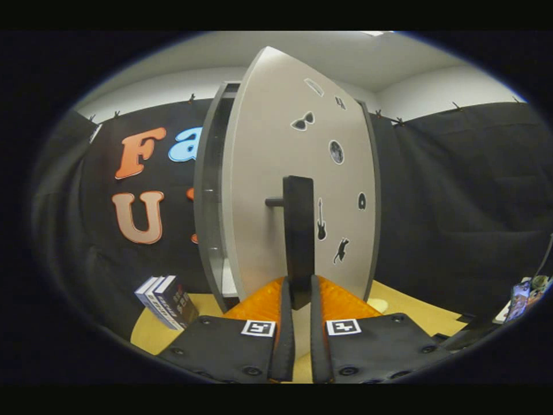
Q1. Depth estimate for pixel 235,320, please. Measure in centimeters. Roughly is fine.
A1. 7 cm

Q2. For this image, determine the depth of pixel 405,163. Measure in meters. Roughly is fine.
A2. 0.98 m

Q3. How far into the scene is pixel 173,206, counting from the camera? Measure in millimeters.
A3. 780 mm

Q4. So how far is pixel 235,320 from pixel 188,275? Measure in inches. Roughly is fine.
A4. 35 in

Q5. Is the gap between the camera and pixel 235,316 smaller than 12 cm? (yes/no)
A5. yes

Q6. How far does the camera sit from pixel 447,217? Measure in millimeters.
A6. 698 mm

